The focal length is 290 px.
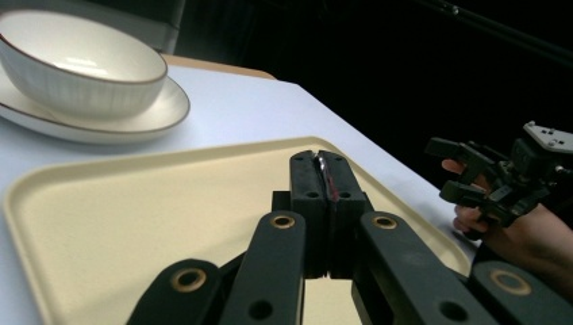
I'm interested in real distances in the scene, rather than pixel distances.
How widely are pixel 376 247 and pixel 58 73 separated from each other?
234 millimetres

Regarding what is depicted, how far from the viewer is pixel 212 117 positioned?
0.393 metres

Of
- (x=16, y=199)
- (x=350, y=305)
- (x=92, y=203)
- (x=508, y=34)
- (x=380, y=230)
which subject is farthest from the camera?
(x=508, y=34)

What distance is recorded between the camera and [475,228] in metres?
0.393

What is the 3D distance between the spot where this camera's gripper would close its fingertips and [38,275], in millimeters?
158

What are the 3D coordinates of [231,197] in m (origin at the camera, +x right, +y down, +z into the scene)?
(-0.052, 0.032, 0.279)

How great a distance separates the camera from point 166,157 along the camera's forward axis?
0.270m

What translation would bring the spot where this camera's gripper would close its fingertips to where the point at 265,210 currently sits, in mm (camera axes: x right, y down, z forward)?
(-30, 39, 172)

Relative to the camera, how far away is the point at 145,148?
0.282 m

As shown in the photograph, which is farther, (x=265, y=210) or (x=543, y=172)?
(x=543, y=172)

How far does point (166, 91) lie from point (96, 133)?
0.131 m

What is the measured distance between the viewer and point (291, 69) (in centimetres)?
146.2

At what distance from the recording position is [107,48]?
0.282 meters

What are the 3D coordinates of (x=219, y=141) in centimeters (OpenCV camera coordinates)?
(-8.0, -2.5, 35.1)

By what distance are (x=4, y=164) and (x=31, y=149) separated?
22mm

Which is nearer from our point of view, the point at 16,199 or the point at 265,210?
the point at 16,199

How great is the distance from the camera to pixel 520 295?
0.051 metres

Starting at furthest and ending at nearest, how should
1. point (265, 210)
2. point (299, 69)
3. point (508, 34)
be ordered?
point (299, 69) > point (508, 34) > point (265, 210)

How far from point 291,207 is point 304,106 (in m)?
0.536

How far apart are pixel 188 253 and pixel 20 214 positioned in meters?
0.104

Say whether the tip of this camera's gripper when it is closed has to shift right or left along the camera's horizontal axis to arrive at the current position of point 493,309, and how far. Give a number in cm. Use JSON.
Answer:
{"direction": "right", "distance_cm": 2.7}

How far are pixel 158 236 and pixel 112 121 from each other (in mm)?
109

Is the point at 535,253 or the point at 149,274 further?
the point at 535,253

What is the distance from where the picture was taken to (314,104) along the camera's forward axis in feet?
2.106

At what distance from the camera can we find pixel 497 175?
0.350 metres

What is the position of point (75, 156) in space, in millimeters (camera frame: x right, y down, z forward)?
(-173, -5, 238)

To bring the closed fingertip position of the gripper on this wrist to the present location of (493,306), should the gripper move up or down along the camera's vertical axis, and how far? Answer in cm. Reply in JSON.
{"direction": "down", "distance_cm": 1.8}
